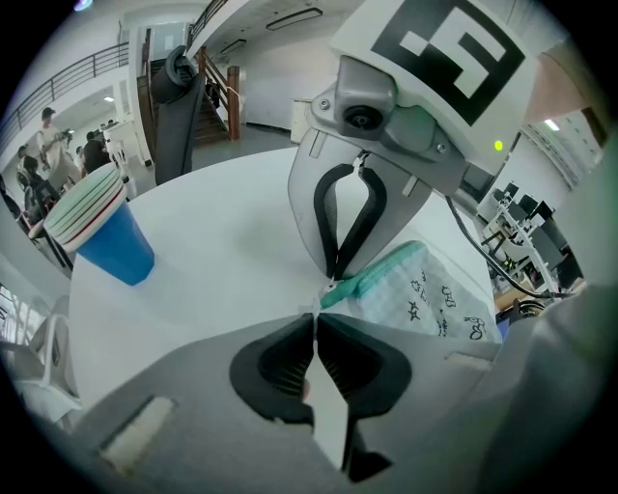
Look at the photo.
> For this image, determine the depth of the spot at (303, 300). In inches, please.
approx. 4.6 inches
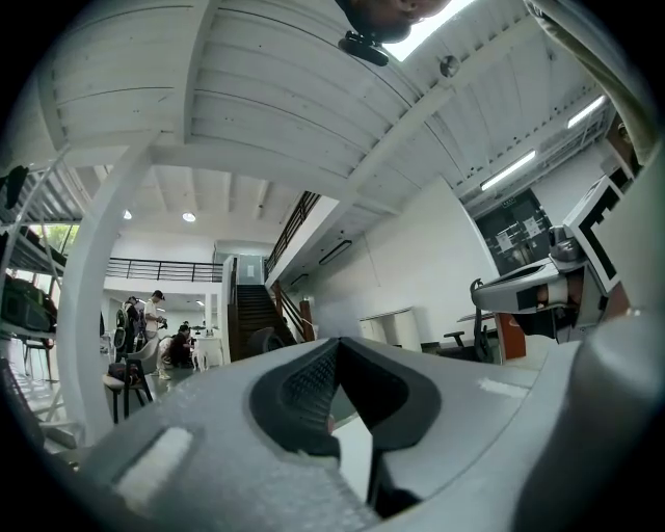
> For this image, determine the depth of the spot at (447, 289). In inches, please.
approx. 79.0 inches
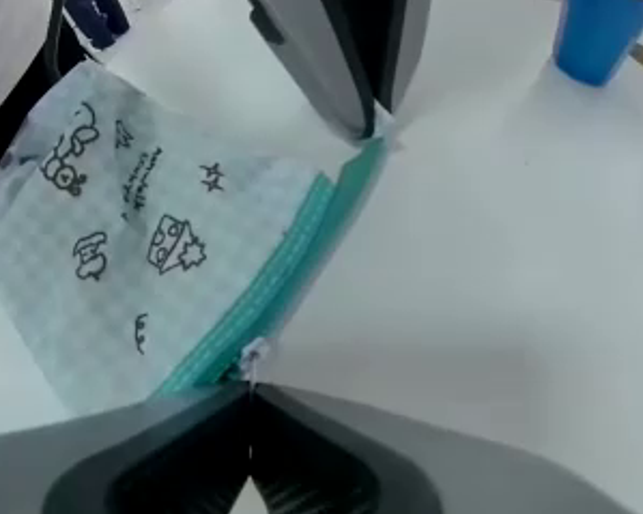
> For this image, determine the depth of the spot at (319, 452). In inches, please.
approx. 2.8 inches
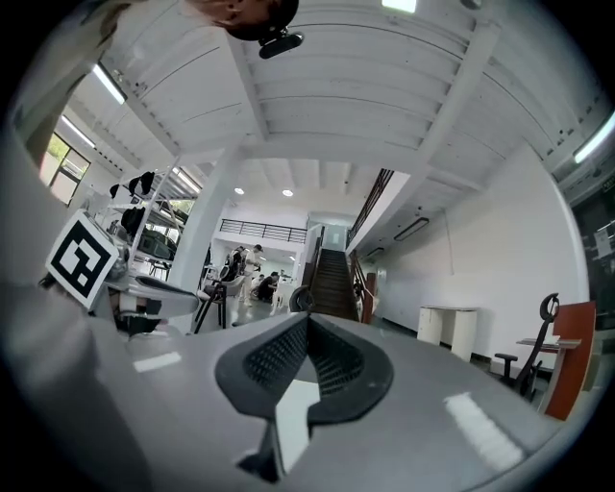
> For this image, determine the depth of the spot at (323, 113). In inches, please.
approx. 50.9 inches
